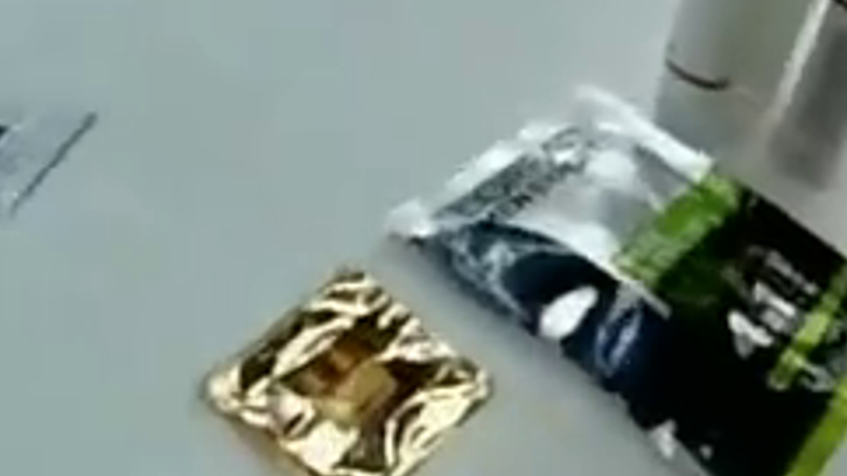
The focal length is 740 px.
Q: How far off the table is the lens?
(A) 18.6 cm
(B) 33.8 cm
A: A
